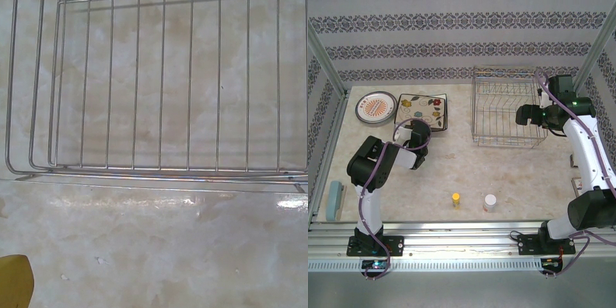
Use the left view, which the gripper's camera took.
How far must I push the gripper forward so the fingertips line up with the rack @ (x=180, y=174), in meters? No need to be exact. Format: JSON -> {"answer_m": 0.23}
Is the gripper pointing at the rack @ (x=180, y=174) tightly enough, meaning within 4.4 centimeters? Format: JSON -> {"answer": false}
